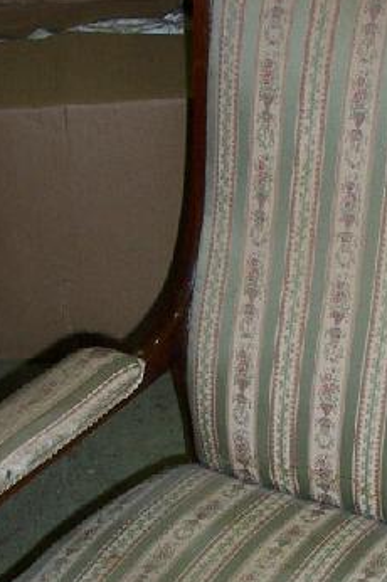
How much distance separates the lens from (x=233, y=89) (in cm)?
157

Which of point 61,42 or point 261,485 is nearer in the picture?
point 261,485

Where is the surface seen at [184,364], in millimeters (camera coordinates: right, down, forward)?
(-13, 99, 1728)

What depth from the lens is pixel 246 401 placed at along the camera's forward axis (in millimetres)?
1652

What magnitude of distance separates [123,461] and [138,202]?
522 mm

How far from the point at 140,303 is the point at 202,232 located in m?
1.07

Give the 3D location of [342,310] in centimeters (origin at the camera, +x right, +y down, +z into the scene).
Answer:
(18, 2, 156)

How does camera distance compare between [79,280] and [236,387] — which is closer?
[236,387]

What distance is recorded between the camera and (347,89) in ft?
4.89

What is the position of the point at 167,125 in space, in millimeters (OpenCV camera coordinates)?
(-49, -319, 2528)

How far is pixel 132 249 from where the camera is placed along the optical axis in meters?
2.66

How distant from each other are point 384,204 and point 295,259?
5.6 inches

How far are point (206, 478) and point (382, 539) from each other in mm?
268

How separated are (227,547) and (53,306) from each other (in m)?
1.26

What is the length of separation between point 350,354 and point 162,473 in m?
0.36

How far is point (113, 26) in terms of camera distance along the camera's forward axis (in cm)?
274

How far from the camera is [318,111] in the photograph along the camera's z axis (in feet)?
4.97

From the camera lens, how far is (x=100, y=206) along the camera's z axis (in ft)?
8.56

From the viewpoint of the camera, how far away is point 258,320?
1625mm

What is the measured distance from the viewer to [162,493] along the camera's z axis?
5.50 ft

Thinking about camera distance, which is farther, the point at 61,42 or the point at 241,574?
the point at 61,42
